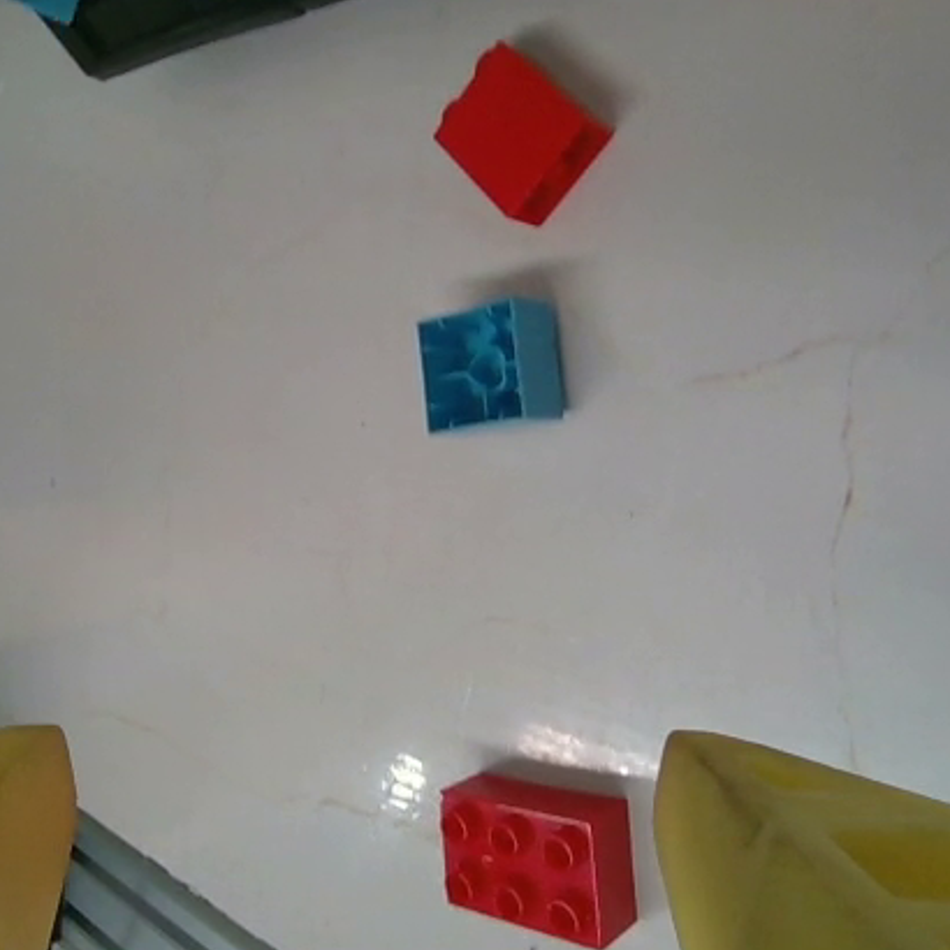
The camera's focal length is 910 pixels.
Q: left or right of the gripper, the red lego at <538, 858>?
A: Right.
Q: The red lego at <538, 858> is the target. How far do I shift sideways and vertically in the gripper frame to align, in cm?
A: Right: 4.5 cm and down: 12.6 cm.
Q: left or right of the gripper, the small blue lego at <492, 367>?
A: Right.
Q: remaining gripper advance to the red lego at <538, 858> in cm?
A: 9.1 cm.
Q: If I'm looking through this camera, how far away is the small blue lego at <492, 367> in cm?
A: 24.6 cm.
